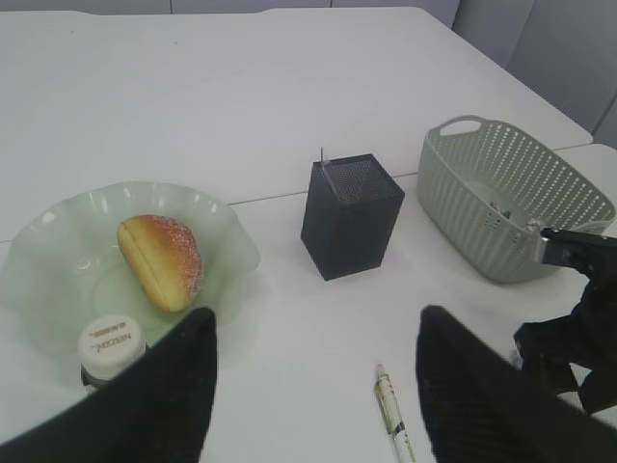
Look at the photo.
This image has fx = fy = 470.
Input: Is the black pen holder @ (354, 200) narrow enough to fit between the fingers when they open to 20cm? Answer yes or no.
Output: Yes.
Input: Seen in the photo, is the black pen holder @ (354, 200) positioned left or right of the bottle?
Output: Right.
Input: in terms of distance from the camera, is the black pen holder @ (354, 200) farther or closer than the bottle?
Output: Farther.
Input: Please state whether the black pen holder @ (354, 200) is down or up from the bottle in the image frame.
Output: Up.
